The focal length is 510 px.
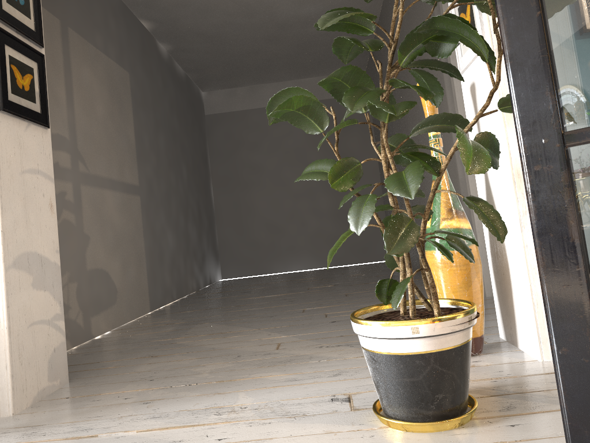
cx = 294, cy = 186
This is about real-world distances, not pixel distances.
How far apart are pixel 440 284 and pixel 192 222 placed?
16.2 feet

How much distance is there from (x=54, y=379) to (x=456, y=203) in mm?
1863

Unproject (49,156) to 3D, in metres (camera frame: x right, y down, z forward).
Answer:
(-1.16, -0.14, 2.40)

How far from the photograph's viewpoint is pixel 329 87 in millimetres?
1541

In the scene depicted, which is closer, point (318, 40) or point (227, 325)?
point (227, 325)

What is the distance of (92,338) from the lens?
3.52 metres

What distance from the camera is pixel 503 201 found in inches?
77.9

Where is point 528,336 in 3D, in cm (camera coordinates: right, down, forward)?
(87, 56, 189)

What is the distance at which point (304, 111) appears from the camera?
1.51 meters

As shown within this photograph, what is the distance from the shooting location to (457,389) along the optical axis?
135 centimetres

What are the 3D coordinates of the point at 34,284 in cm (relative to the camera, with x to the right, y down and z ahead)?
(-110, 41, 215)

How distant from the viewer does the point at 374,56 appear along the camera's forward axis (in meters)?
6.85

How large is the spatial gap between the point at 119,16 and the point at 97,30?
0.64 metres

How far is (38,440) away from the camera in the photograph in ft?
5.26

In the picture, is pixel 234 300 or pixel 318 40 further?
pixel 318 40

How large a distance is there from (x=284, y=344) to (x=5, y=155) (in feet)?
5.12

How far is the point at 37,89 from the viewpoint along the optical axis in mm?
2345

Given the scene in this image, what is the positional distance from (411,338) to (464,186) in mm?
2352

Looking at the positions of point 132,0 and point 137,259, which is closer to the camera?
point 137,259

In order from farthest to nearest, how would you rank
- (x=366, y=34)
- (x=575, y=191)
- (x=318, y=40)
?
1. (x=318, y=40)
2. (x=366, y=34)
3. (x=575, y=191)

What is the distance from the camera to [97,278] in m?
3.70

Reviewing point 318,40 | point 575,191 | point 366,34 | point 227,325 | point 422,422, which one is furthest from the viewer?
point 318,40

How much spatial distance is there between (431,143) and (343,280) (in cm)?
364
